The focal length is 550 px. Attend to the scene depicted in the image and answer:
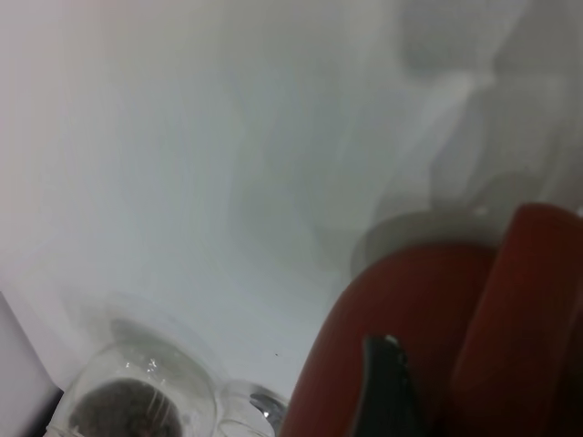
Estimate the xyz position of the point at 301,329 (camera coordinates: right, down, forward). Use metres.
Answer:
(0.007, 0.046, 0.242)

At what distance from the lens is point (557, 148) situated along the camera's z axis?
0.405 feet

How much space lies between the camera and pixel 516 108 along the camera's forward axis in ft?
0.40

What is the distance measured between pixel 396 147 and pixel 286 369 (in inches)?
6.61

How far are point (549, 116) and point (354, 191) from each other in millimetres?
59

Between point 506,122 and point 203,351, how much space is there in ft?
0.77

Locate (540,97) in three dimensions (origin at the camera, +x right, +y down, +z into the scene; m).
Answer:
(0.053, -0.026, 0.117)

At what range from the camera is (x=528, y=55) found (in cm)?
11.1

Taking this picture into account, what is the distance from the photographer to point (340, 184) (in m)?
0.16

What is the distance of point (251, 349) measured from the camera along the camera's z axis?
283mm

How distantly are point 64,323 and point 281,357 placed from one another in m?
0.20

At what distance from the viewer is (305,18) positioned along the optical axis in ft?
0.42

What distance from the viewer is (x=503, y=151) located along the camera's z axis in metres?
0.13

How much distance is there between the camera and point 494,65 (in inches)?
4.56

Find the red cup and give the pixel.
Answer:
(401, 301)
